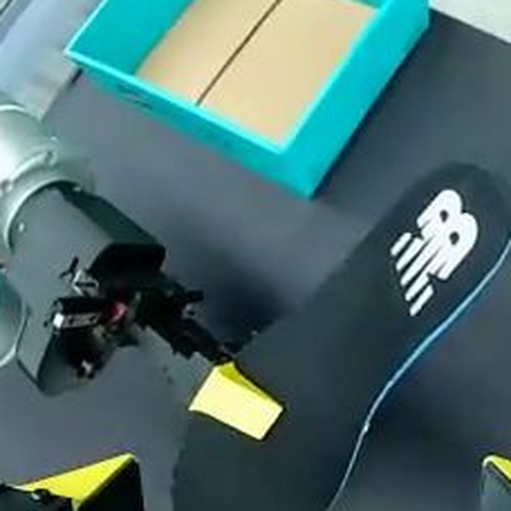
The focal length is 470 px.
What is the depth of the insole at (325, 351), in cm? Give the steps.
True span ≈ 6.3 cm
Endpoints: (281, 319), (386, 396)
Span in the image = √((386 - 281)² + (396 - 319)²) = 130 px
Depth = focal length × true span / span in the image = 470 × 6.3 / 130 = 22.8 cm
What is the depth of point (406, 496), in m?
0.492
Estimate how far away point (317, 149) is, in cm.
48.1
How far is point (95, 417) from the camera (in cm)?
58.0
